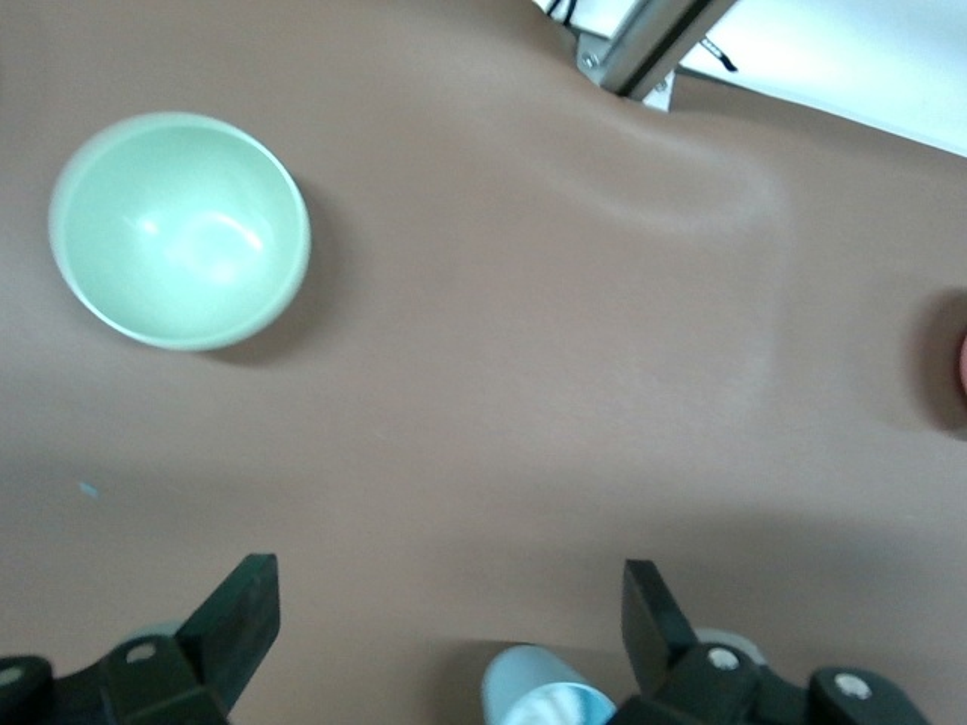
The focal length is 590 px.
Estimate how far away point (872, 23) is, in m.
0.46
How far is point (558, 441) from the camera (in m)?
0.42
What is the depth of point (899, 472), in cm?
47.9
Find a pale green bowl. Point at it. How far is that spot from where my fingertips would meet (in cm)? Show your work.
Where the fingertips would meet: pixel (451, 590), depth ≈ 16.4 cm
Pale green bowl: pixel (179, 219), depth ≈ 37.1 cm
Ahead = object depth - fingertip depth = 37.1 - 16.4 = 20.7 cm
Right of the fingertips ≈ -18.7 cm
Down from the fingertips ≈ -15.8 cm
Distance = √(ahead² + right² + down²) = √(20.7² + (-18.7)² + (-15.8)²) = 32.1 cm
